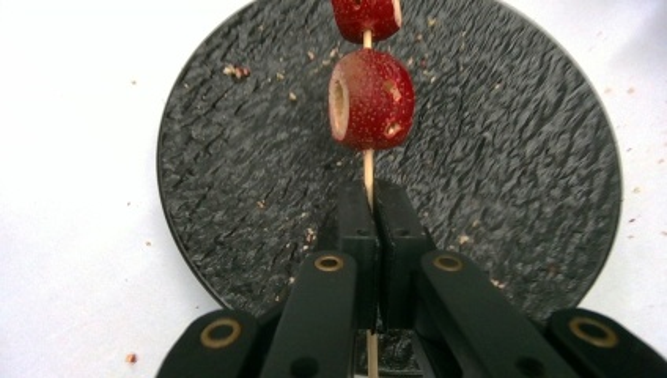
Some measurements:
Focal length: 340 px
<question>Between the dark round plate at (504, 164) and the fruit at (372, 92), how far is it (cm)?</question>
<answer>Around 10.3 cm, point to point.</answer>
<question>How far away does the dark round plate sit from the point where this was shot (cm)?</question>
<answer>The dark round plate sits about 16.3 cm away.</answer>
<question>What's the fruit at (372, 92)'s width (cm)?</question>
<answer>About 2.5 cm, judging by the image.</answer>
